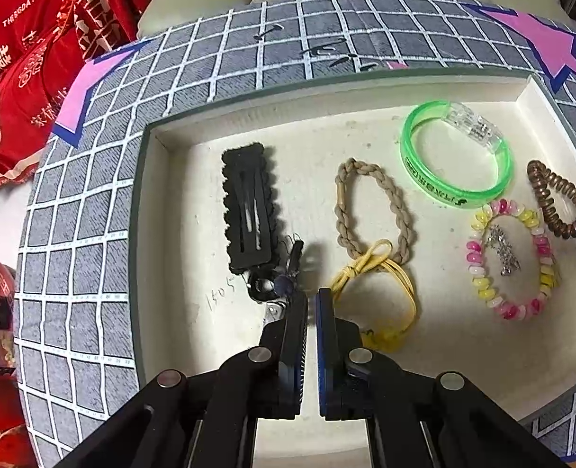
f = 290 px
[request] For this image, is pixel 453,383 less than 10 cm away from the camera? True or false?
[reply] true
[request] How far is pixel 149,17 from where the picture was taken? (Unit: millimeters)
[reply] around 419 mm
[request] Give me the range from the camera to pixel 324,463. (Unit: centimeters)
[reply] around 12.1 cm
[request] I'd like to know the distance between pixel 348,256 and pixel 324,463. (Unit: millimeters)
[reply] around 117 mm
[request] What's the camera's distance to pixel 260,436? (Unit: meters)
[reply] around 0.129 m
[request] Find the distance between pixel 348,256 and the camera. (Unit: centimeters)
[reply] around 15.2 cm
